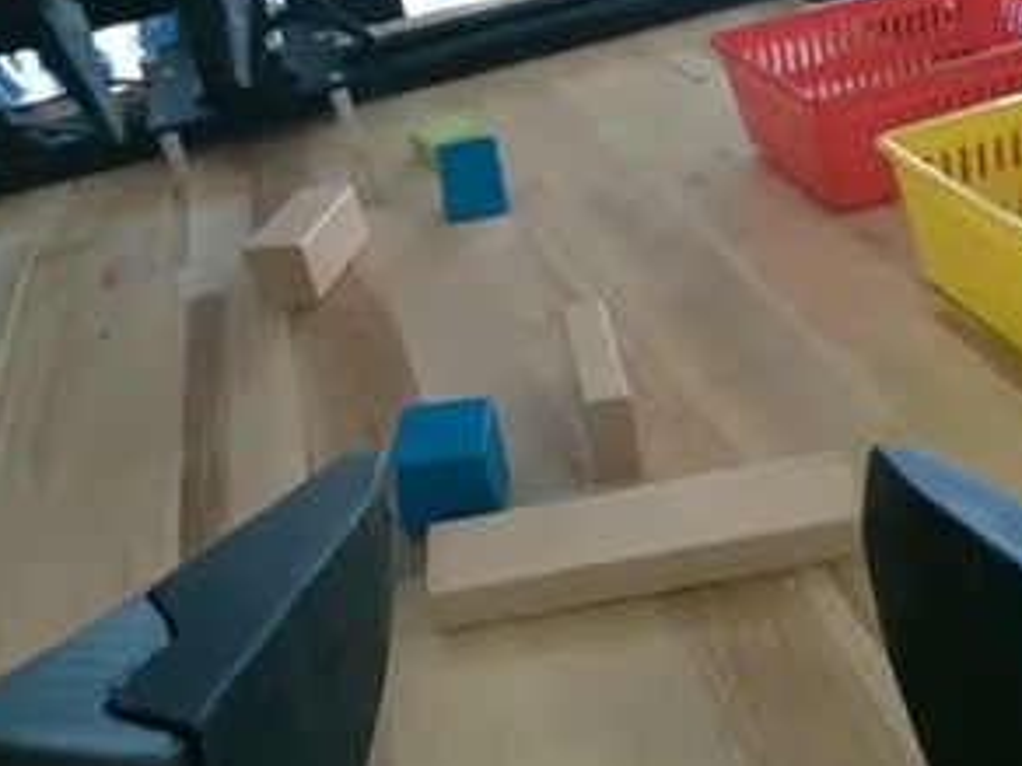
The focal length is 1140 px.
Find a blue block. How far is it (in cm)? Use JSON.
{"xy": [449, 452], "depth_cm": 33.0}
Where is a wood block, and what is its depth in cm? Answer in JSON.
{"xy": [719, 526], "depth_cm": 30.8}
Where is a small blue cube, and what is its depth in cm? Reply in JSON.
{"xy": [470, 176], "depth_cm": 54.6}
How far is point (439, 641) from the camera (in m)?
0.308
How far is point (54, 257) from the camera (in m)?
0.597
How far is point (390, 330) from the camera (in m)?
0.465
